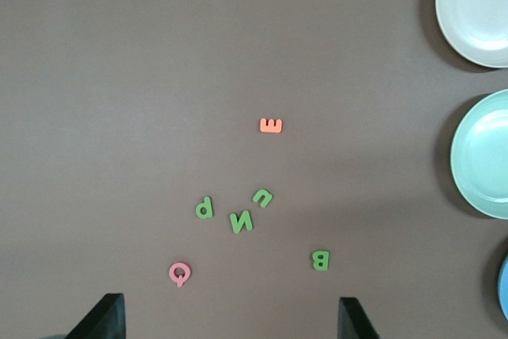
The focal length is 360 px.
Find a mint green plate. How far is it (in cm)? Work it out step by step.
Location: (500, 153)
Edges: (501, 91), (501, 218)
Size in the image = 218 - 91 = 127 px
Actual size ≈ 19.3 cm
Depth = focal length · actual size / size in the image = 360 · 19.3 / 127 = 54.7 cm
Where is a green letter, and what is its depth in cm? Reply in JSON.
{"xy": [238, 223], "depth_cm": 56.4}
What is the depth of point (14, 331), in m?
0.58
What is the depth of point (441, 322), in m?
0.59
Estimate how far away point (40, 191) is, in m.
0.56
